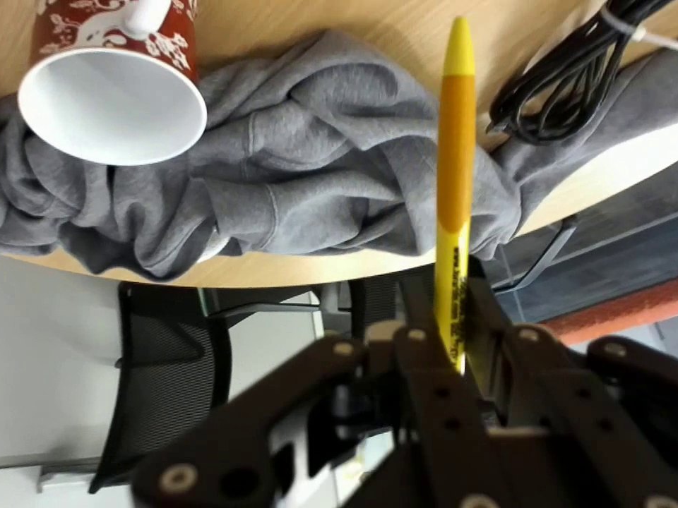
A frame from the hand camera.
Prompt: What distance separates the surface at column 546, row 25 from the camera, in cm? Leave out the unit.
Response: 39.4

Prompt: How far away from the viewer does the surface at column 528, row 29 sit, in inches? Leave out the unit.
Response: 15.5

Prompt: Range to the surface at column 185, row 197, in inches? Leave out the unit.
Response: 15.7

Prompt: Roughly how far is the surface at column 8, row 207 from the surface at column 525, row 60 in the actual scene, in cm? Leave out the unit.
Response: 43.7

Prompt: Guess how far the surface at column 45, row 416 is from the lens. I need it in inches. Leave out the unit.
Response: 51.6

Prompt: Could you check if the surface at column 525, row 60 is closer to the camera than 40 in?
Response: Yes

